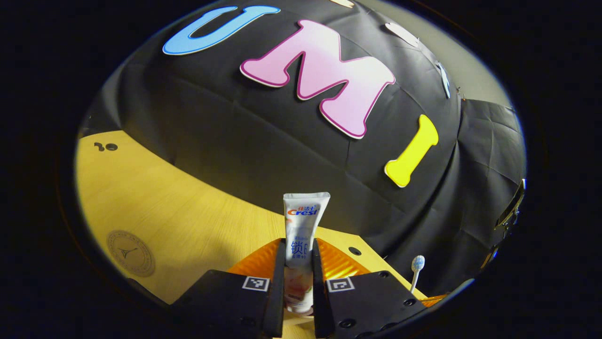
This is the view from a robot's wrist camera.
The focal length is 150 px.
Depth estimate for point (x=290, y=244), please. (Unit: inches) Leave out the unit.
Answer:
4.6
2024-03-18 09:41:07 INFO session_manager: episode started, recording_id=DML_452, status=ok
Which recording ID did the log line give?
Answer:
DML_452
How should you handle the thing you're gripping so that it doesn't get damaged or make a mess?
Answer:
Hold the tube gently without squeezing hard, so its contents aren't forced out.
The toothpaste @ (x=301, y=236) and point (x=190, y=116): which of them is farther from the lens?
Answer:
point (x=190, y=116)
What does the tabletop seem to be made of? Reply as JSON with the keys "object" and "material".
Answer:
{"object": "tabletop", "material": "wood or wood-look laminate"}
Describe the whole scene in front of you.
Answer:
A gripper holds a white Crest tube upright over a light wooden surface. Behind it hangs a black cloth backdrop with big colourful letters, including a blue U, a pink M and a yellow I. A toothbrush head is visible near the lower right.
